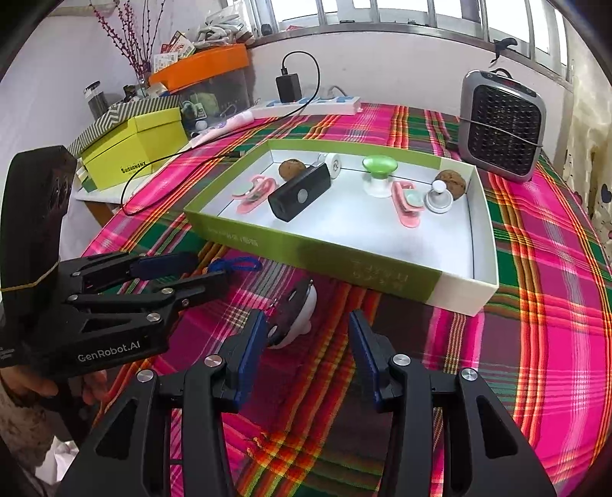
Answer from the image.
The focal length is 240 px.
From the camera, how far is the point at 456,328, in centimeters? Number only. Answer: 12.1
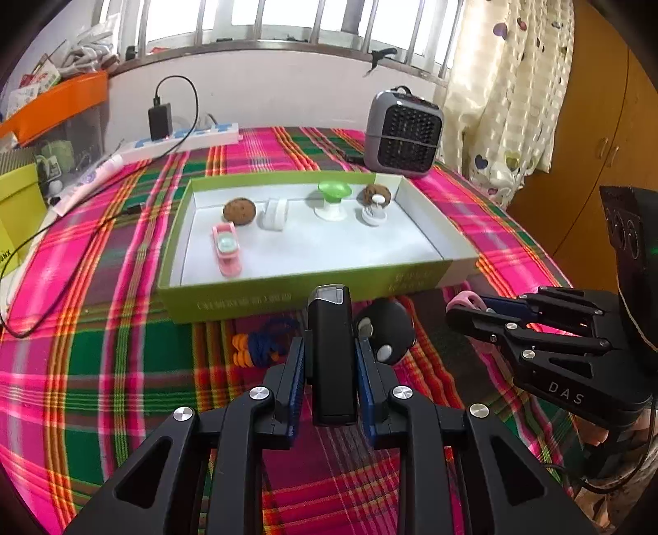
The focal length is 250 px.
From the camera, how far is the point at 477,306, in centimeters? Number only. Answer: 15.2
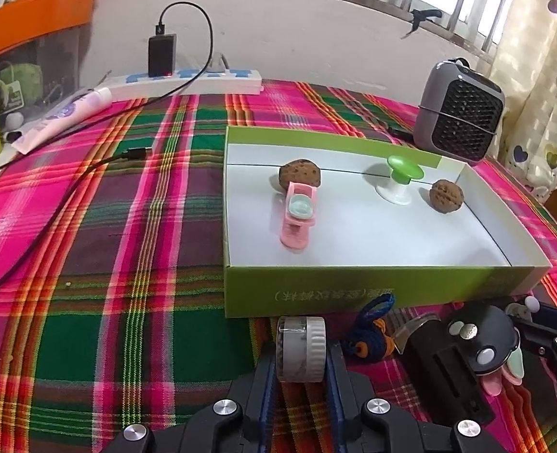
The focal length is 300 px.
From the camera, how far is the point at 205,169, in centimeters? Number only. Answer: 23.1
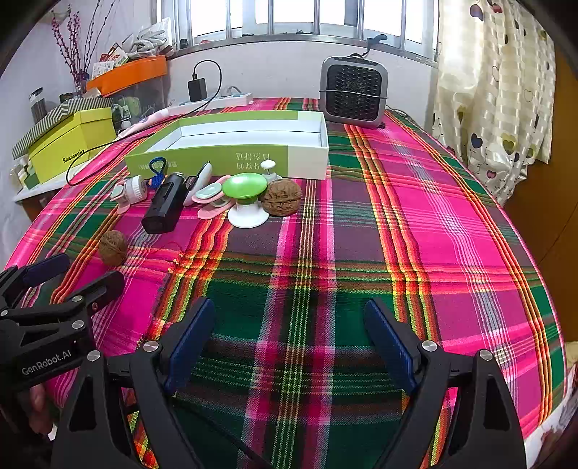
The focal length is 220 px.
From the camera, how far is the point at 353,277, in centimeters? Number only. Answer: 13.4
